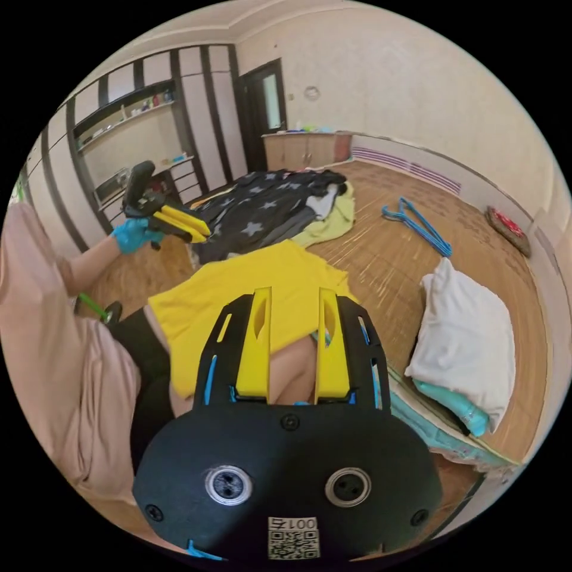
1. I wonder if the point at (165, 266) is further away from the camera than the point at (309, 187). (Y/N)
Y
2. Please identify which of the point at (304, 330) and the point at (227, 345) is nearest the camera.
the point at (227, 345)
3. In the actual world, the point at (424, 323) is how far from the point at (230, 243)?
21.1 inches
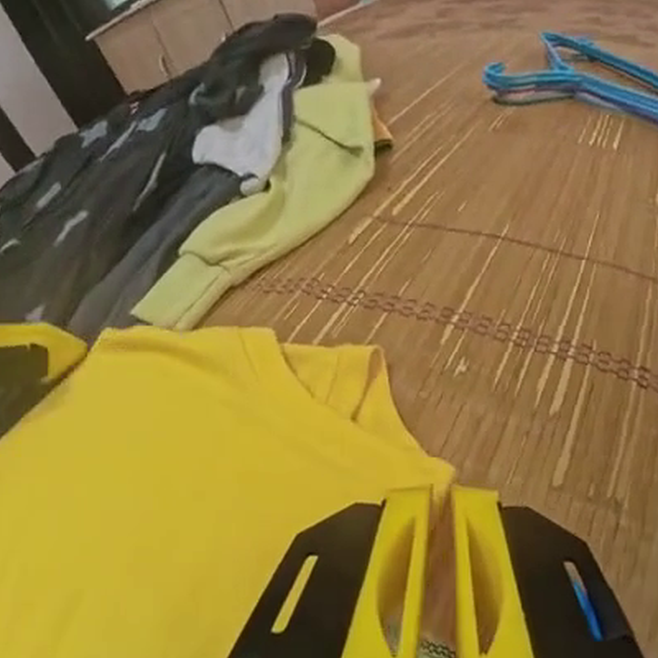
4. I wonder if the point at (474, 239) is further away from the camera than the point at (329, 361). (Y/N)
Y
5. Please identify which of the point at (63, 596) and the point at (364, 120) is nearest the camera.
the point at (63, 596)
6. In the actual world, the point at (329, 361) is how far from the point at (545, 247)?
6.9 inches
